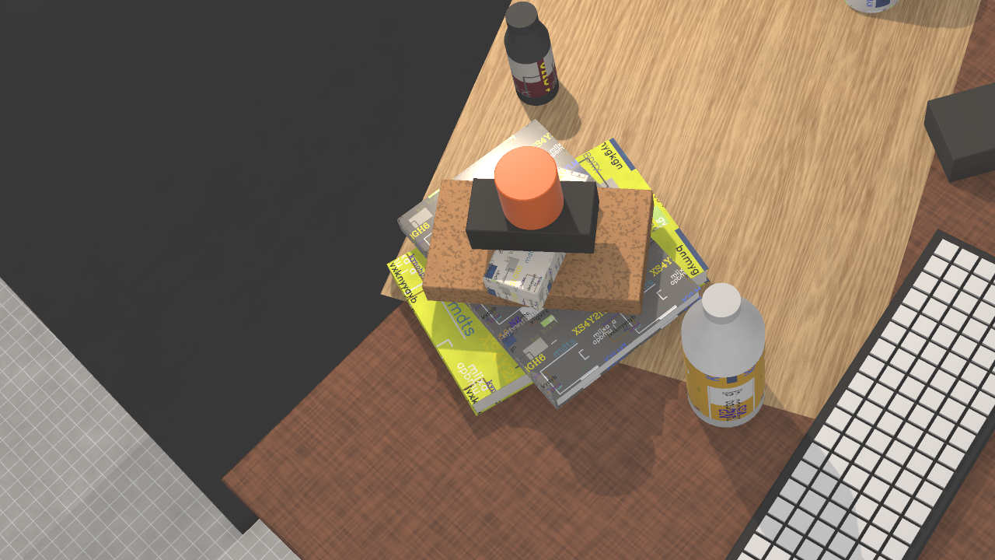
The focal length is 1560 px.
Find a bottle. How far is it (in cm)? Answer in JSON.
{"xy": [530, 55], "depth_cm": 146.9}
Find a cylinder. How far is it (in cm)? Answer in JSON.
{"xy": [528, 187], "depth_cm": 127.6}
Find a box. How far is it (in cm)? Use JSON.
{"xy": [547, 239], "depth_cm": 132.2}
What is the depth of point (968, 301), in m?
1.363
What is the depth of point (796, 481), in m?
1.315
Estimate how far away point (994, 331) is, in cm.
134.7
